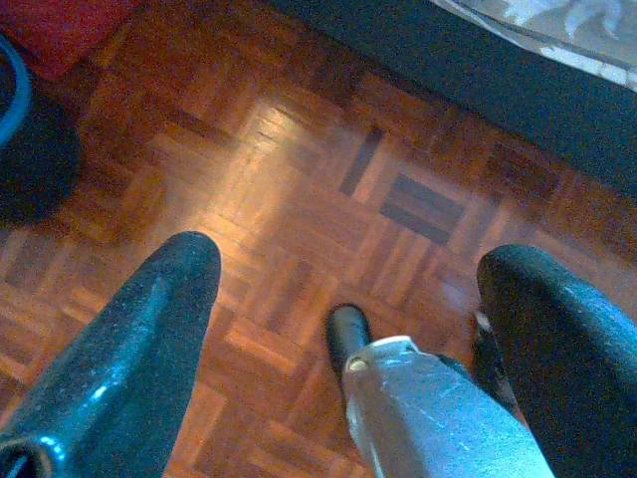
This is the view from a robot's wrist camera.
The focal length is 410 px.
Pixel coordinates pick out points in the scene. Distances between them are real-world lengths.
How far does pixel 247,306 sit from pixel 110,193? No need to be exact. 0.28 m
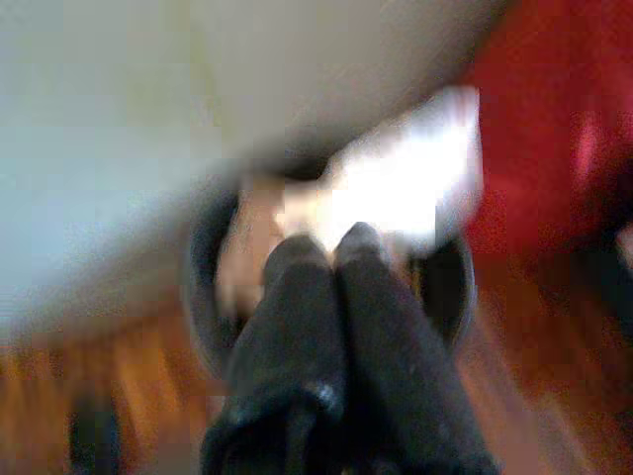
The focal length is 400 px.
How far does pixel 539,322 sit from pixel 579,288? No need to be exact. 0.12 m
